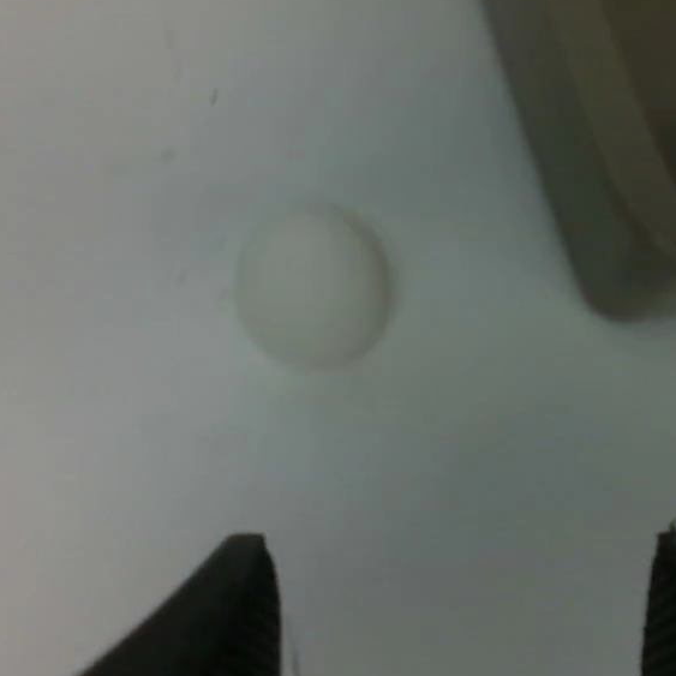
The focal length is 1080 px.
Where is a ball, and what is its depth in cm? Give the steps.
Location: (313, 275)
Edge pixels: (235, 288), (389, 288)
Apparent size = 389 - 235 = 154 px
Real size ≈ 4.4 cm
Distance = focal length × real size / apparent size = 1080 × 4.4 / 154 = 30.9 cm
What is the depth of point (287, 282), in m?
0.311
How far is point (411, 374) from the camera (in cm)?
30.9
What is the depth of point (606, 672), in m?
0.285
